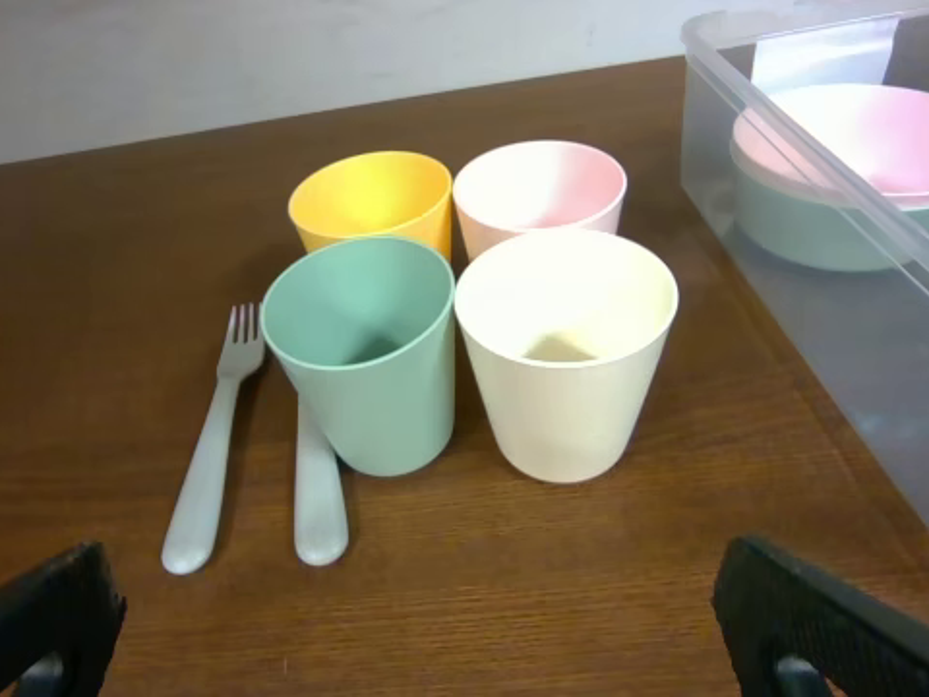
Along the gripper's pointing direction, how far is the fingertip plane from the yellow bowl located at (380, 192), in cm?
Answer:
about 26.2 cm
lateral offset of the white fork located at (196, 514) from the gripper fingers, in cm?
Answer:
9.8 cm to the left
am i left of the container located at (910, 326)
Answer:
yep
would 6 cm of forward travel leave the gripper short of the container located at (910, 326)
Answer:
yep
The yellow bowl, left of the hand or right of it?
Answer:
left
How far is the yellow bowl from the tool's pointing line, up or down, in the wrist camera image, in cm?
Answer:
0.1 cm up
